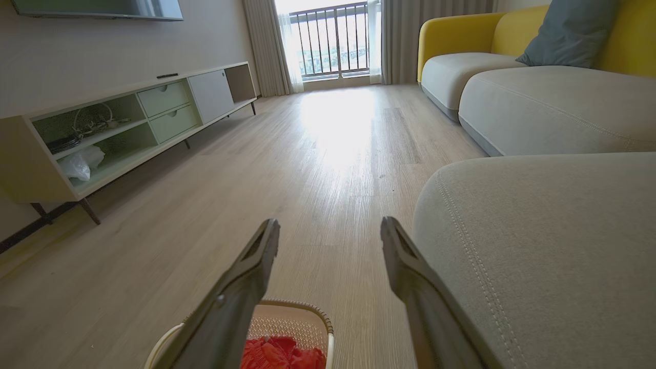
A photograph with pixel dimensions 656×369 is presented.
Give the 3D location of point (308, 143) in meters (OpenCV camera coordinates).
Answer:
(-0.121, -0.264, 1.658)

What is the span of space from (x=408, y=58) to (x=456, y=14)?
66.7 centimetres

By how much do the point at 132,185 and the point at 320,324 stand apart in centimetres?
151.3

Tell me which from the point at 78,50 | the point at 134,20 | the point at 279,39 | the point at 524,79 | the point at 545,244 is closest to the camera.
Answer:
the point at 545,244

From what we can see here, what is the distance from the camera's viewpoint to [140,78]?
5.220ft

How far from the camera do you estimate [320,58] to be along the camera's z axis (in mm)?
3294

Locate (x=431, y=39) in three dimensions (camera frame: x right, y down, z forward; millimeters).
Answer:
(964, -1343, 2322)

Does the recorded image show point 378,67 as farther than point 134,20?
Yes

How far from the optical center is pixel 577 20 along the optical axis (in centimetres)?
110.6

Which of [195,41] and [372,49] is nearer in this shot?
[195,41]

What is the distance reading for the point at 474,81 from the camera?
4.222ft

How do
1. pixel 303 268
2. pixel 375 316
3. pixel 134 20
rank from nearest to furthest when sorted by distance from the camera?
pixel 375 316 → pixel 303 268 → pixel 134 20

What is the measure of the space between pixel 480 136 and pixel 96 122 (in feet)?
6.060

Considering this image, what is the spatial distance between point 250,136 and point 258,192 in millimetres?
928

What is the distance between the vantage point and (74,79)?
1211 millimetres

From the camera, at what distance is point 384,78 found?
320.8 centimetres

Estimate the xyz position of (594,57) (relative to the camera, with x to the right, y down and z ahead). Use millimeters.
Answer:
(1186, -564, 1065)

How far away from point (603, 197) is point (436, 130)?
4.442 ft

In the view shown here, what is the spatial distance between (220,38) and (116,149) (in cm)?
162.2

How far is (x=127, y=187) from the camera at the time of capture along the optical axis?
1.429 m

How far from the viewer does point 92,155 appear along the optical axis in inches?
44.56

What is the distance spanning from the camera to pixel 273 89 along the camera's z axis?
3.330 metres

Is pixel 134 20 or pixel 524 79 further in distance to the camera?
pixel 134 20
